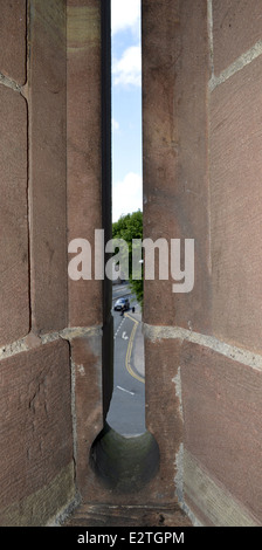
the stone block seen at (164, 412) depth from viewpoint: 123cm.
the spot at pixel (41, 190) distance from lens: 119cm.
camera range to the rounded stone base of slit: 128cm.
